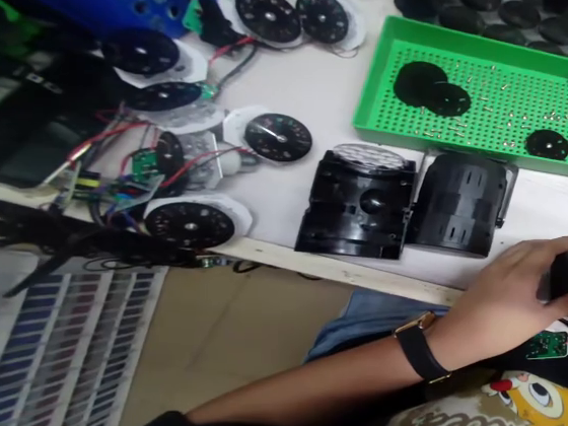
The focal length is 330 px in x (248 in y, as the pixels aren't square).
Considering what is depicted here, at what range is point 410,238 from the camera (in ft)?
0.858

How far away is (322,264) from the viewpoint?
0.996ft

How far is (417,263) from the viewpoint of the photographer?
0.924 ft

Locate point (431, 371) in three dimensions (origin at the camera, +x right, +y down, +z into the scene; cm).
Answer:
(8.5, 15.0, 21.6)

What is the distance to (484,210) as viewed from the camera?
0.810 feet

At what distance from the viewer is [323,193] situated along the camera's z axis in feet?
0.980

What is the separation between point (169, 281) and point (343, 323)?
761 mm

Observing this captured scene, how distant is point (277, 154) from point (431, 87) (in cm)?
16.1

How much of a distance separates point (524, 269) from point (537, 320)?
54 millimetres

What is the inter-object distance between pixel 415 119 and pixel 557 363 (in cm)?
36.7

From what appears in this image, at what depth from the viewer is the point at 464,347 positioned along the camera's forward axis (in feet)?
0.663

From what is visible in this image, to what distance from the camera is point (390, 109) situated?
1.047ft

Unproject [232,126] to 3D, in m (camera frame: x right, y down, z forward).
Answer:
(-0.032, -0.085, 0.319)

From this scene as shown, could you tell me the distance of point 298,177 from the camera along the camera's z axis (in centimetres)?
33.3

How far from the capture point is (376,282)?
0.917 feet

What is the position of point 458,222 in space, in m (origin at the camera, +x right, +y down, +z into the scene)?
(0.113, 0.007, 0.233)
